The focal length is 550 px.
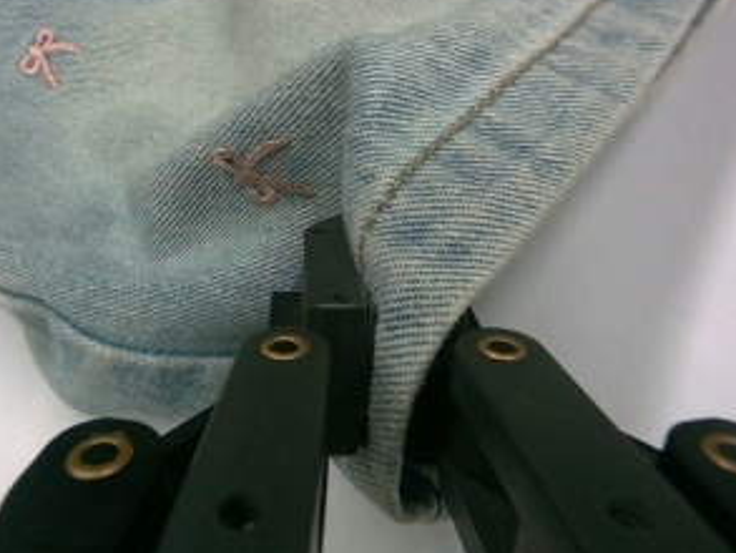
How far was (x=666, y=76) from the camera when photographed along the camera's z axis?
0.144 m

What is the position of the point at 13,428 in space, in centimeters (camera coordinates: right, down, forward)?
(-8.5, 3.7, 12.4)

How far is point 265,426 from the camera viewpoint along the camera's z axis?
0.061 meters

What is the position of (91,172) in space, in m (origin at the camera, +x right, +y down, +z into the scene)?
(-0.070, -0.027, 0.134)

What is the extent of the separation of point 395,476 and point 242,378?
0.031m

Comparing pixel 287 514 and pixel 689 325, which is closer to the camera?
pixel 287 514

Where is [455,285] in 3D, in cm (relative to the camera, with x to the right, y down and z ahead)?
(1.4, 0.1, 8.7)

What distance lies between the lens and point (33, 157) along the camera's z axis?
136mm

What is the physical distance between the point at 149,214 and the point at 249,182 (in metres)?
0.025

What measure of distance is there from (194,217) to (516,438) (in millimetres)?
87

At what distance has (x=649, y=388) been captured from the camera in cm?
10.9

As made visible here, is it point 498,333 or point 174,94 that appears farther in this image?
point 174,94

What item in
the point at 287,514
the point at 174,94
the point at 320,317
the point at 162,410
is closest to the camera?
the point at 287,514

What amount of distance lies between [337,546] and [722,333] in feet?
0.281

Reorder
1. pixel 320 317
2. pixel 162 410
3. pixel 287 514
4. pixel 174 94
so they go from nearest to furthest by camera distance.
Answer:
pixel 287 514 < pixel 320 317 < pixel 162 410 < pixel 174 94

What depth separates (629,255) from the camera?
0.124 meters

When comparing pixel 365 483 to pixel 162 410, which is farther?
pixel 162 410

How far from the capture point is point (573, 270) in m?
0.124

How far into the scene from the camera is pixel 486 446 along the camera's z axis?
0.069 m

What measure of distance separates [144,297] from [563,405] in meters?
0.081

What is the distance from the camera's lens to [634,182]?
5.25 inches

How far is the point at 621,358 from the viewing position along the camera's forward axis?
0.113 metres

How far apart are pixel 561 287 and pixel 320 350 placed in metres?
0.068
